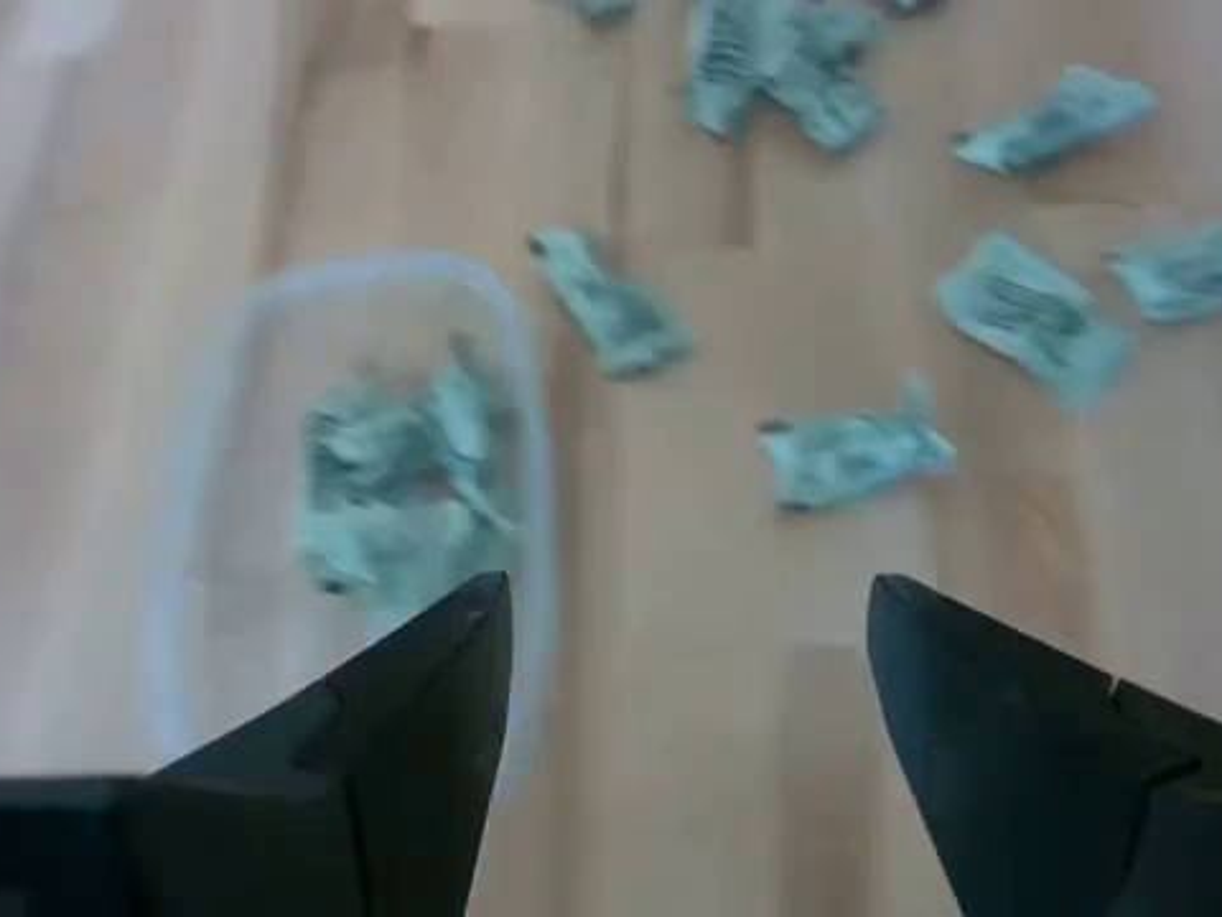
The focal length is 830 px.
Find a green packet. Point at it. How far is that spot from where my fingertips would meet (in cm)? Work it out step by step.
Where the fingertips would meet: pixel (694, 610), depth ~ 11.0 cm
Green packet: pixel (1014, 304), depth ~ 24.6 cm
Ahead = object depth - fingertip depth = 24.6 - 11.0 = 13.6 cm
Right of the fingertips ~ 10.9 cm
Down from the fingertips ~ -6.7 cm
Total distance = sqrt(ahead**2 + right**2 + down**2) = sqrt(13.6**2 + 10.9**2 + (-6.7)**2) = 18.7 cm
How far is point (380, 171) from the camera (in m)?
0.297
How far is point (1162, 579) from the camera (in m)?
0.219
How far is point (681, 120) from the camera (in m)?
0.290
